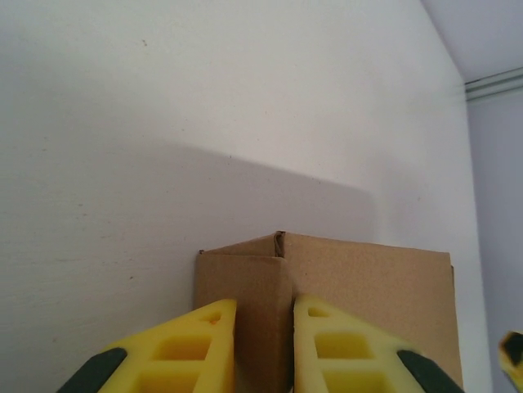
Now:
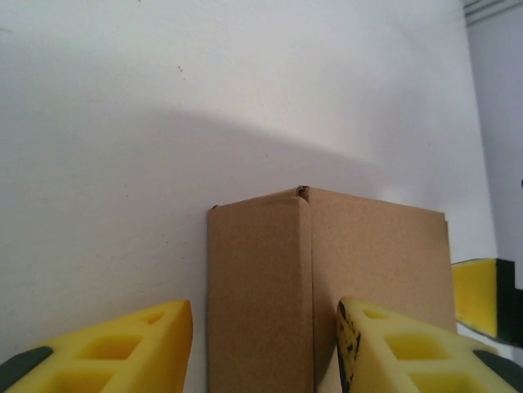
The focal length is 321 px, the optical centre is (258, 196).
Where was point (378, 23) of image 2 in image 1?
[377, 70]
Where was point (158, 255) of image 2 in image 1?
[74, 225]
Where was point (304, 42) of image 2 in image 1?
[295, 62]
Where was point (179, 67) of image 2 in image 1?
[149, 42]
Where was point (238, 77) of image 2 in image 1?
[215, 71]
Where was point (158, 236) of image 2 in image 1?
[81, 204]
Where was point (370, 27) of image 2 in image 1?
[368, 71]
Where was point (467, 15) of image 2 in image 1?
[467, 91]
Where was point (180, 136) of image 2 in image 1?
[133, 107]
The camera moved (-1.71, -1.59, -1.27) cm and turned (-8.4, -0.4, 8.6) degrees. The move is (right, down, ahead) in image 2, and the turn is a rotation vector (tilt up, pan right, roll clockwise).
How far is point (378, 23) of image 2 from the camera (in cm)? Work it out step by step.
Match in image 1: (377, 70)
Lens distortion: small
Without the rotation = (377, 70) rotated by (8.4, 0.4, -8.6) degrees = (363, -7)
Disparity in y = -7 - 23 = -30 px
Pixels from centre = -7 - 196 = -203 px
Depth = (focal length * move down - pixels from centre * move ahead) / disparity = (321 * (-1.59) - (-203) * (-1.27)) / (-30) = (-510.39 - 257.81) / (-30) = -768.2 / (-30) = 25.6 cm
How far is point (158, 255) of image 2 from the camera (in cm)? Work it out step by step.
Match in image 1: (74, 225)
Lens distortion: small
Without the rotation = (74, 225) rotated by (8.4, 0.4, -8.6) degrees = (81, 205)
Disparity in x = 81 - 158 = -77 px
Pixels from centre = 81 - 258 = -177 px
Depth = (focal length * move right - pixels from centre * move ahead) / disparity = (321 * (-1.71) - (-177) * (-1.27)) / (-77) = (-548.91 - 224.79) / (-77) = -773.7 / (-77) = 10.0 cm
